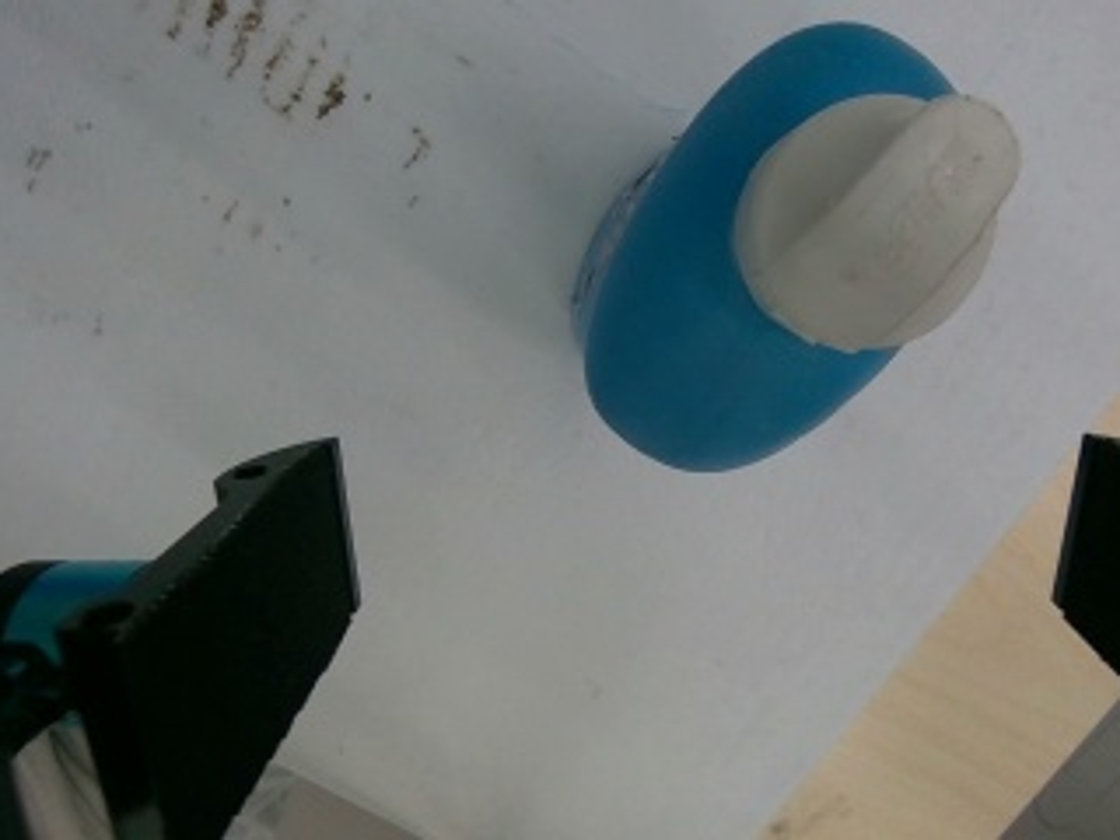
**Question:** Determine whether the white cap is wider than 7 cm.
**Answer:** no

